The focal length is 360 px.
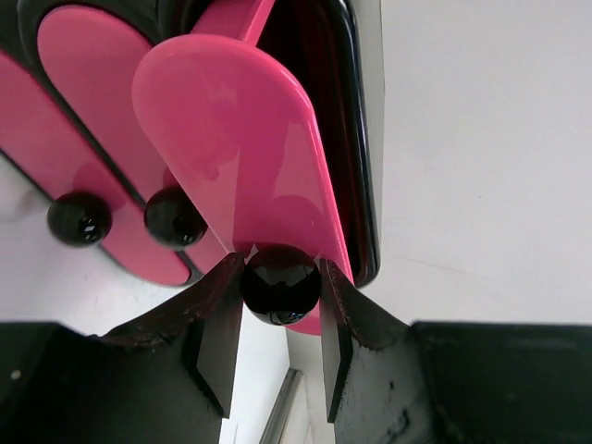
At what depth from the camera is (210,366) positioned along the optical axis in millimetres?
89

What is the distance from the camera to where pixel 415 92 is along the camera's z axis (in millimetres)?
508

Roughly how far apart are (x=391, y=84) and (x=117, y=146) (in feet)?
1.46

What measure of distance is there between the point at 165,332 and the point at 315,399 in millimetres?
764

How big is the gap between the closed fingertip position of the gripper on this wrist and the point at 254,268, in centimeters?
2.0

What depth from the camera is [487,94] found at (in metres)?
0.48

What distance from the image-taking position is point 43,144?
0.17 meters

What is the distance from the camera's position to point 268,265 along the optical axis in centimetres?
13.0

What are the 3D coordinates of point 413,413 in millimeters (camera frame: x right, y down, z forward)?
(14, 21, 41)

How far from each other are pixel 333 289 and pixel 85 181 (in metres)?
0.15

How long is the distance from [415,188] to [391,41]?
0.691ft

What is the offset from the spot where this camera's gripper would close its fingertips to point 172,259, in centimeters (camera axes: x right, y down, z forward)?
(-7.4, 0.5, 8.5)

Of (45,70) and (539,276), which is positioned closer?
(45,70)

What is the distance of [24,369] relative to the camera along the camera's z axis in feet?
0.11

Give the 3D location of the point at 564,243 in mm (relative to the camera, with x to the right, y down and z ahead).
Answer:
(388, 26, 519)

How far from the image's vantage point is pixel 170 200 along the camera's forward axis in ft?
0.57

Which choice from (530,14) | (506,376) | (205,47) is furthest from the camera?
(530,14)

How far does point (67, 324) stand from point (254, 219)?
0.532 ft

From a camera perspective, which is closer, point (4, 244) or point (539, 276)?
point (4, 244)

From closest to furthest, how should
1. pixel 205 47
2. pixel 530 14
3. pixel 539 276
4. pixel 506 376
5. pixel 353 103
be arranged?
pixel 506 376, pixel 205 47, pixel 353 103, pixel 530 14, pixel 539 276

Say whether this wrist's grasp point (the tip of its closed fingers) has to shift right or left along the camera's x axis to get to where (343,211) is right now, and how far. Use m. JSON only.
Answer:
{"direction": "right", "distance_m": 0.028}

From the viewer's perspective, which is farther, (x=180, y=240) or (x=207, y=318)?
(x=180, y=240)

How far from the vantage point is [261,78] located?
85 millimetres

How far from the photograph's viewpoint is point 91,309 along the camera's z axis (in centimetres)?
23.5

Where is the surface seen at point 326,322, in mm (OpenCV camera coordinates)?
(9, 29, 109)

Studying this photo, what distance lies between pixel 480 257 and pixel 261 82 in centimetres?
56.4

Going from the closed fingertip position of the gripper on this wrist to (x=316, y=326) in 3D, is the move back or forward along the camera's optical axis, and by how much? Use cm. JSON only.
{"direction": "forward", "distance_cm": 5.4}
